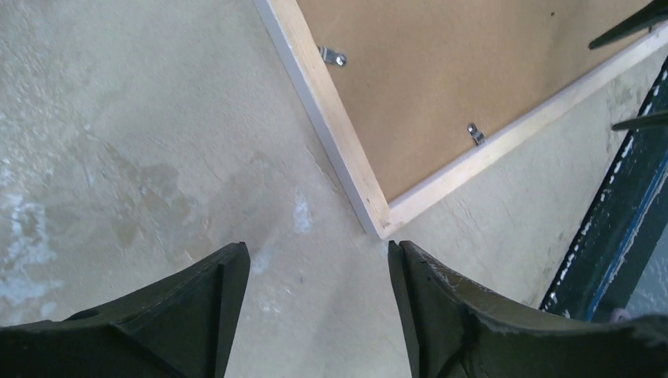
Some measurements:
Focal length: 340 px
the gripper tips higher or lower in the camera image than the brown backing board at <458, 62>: lower
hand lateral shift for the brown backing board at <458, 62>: right: 9.1 centimeters
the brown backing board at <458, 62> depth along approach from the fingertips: 14.5 centimeters
